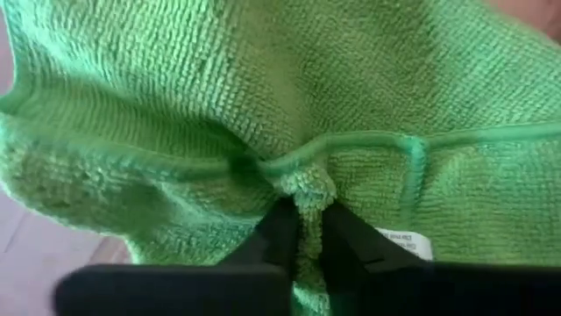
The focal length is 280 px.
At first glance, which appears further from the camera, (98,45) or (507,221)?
(507,221)

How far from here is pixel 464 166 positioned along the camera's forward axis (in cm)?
10.1

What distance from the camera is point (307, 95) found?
0.316 feet

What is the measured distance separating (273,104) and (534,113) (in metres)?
0.090

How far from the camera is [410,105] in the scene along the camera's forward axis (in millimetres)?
99

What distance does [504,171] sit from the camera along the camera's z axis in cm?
10.0

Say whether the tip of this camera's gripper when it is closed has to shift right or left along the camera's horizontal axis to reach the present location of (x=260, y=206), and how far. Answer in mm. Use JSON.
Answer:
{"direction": "left", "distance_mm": 18}

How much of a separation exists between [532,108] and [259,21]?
0.318 ft

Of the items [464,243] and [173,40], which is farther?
[464,243]

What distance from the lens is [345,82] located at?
0.312 ft

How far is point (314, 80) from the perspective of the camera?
0.313ft

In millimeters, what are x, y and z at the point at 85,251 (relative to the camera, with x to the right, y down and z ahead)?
(-77, 35, 109)

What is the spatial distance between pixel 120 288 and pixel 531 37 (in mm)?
129

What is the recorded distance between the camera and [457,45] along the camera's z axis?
95 mm

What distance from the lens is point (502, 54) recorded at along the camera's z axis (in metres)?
0.094

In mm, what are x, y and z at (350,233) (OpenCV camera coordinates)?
(17, 19, 73)

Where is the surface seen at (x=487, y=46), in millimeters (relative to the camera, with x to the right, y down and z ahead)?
(68, -38, 94)

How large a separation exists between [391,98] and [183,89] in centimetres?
6.9

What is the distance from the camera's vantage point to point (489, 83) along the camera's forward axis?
9.6 cm

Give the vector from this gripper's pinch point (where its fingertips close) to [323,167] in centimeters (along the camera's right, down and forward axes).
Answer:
(0.3, -1.7, -1.5)

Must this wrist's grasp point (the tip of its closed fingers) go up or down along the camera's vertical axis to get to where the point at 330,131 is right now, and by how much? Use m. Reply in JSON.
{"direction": "up", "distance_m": 0.029}

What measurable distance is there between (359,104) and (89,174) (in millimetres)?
89

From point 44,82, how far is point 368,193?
112 millimetres

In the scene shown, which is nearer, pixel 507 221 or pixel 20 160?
pixel 20 160

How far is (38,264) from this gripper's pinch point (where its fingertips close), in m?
0.109
